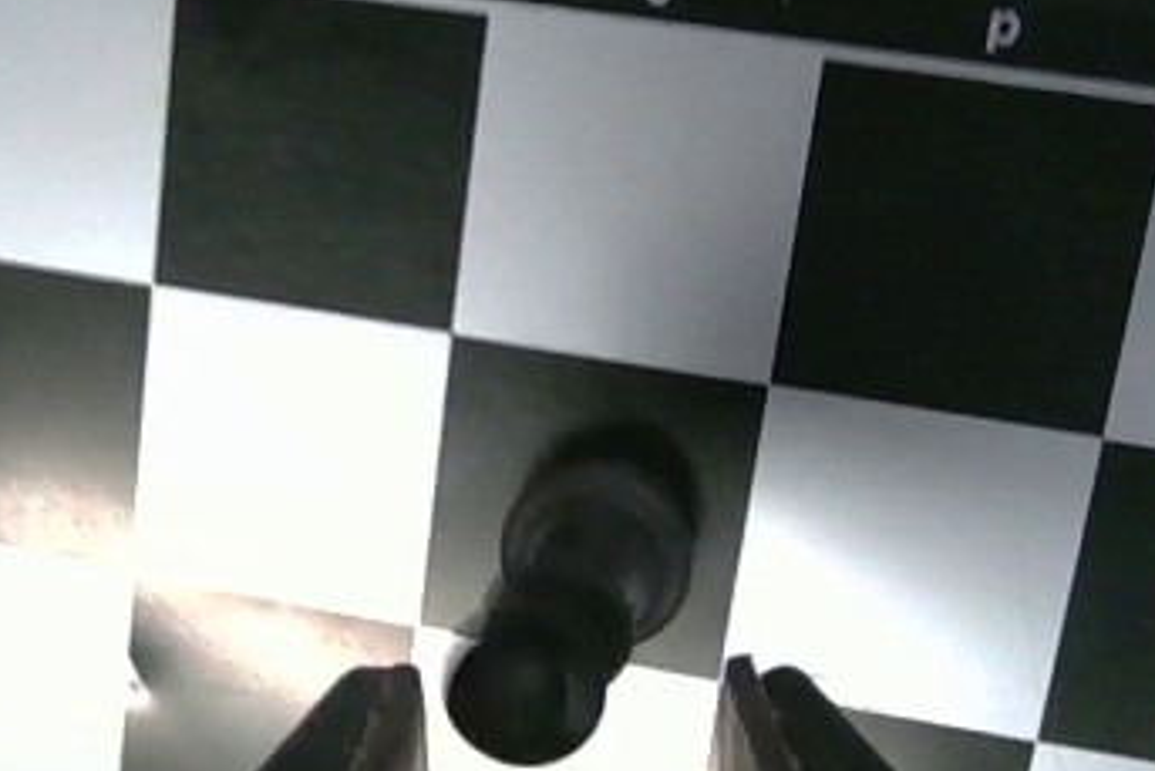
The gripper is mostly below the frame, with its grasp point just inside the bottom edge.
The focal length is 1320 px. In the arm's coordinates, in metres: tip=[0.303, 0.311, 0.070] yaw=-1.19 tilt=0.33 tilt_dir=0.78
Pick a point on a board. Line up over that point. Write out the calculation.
Board: pixel (1119, 311)
Where the gripper would land: (570, 743)
Offset right in the picture ≈ 0.046 m
Offset up in the picture ≈ 0.027 m
Picture right, in the arm's axes = (cos(yaw), sin(yaw)) = (cos(-1.19), sin(-1.19)) = (0.372, -0.928)
Picture up, in the arm's axes = (-sin(yaw), cos(yaw)) = (0.928, 0.372)
Move = offset right × picture right + offset up × picture up = 0.046 × (0.372, -0.928) + 0.027 × (0.928, 0.372) = (0.042, -0.033) m
New position = tip + move = (0.303, 0.311) + (0.042, -0.033) = (0.345, 0.278) m
Length of the move = √(0.042² + (-0.033)²) = 0.053 m
Lined up before the move (within 0.02 m)? 0.053 ≥ 0.02, so no
